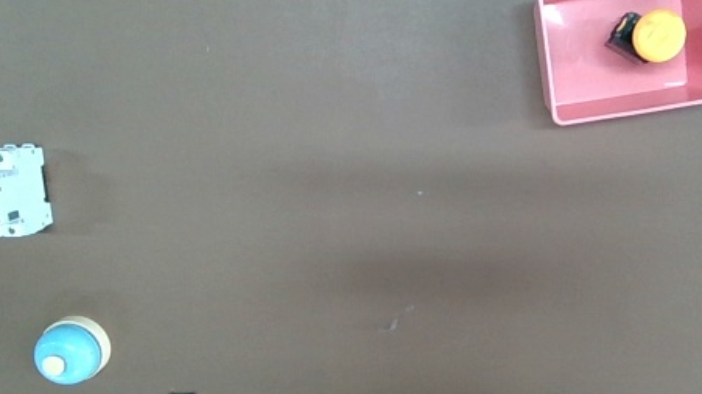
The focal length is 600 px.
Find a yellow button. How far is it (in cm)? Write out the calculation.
Pixel: (657, 36)
Edge pixels: (632, 35), (685, 35)
Apparent size = 685 - 632 = 53 px
Real size ~ 4.0 cm
Depth = focal length * real size / apparent size = 600 * 4.0 / 53 = 45.3 cm
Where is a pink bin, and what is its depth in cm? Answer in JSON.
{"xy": [592, 83], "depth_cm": 53.6}
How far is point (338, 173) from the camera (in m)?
0.556
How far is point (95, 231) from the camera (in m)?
0.570
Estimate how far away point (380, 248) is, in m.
0.569
